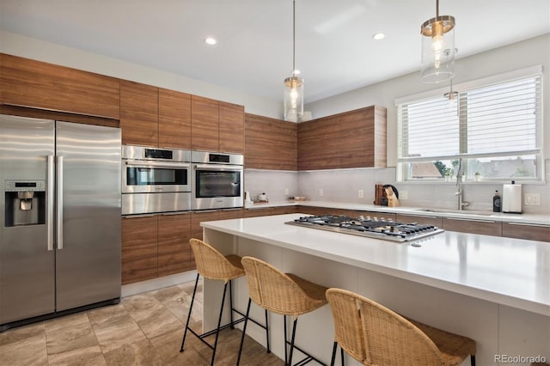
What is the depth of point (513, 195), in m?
2.785
